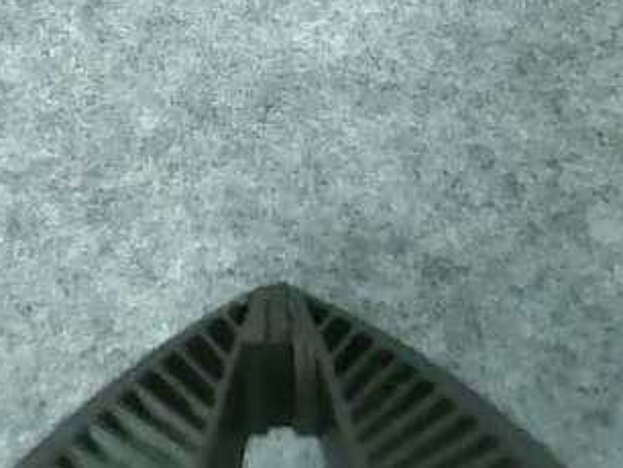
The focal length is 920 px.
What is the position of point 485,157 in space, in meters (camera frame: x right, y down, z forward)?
(0.031, -0.014, 0.164)

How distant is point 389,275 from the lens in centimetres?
16.1

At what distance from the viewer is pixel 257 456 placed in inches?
6.09

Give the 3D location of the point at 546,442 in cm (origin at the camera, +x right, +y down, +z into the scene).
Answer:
(3.9, 3.4, 15.3)

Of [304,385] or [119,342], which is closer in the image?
[304,385]

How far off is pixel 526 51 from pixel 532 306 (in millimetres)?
47

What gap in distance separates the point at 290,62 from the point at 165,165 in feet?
0.10

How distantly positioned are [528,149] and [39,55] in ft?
0.30

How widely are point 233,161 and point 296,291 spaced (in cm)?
4.2

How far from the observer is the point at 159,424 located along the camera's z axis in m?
0.10

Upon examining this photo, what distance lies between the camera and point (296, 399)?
0.378ft

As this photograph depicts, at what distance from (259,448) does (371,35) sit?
0.08 meters

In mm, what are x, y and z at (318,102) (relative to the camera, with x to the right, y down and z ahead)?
(1, -24, 168)

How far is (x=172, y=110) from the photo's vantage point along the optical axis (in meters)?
0.17

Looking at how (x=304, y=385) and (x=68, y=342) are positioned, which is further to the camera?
(x=68, y=342)

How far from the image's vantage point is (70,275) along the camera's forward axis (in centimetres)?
16.3

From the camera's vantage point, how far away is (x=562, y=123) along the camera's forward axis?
0.17 meters

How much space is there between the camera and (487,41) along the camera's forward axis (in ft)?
0.55

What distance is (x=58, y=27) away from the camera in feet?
0.57

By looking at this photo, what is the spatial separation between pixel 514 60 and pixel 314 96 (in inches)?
1.49
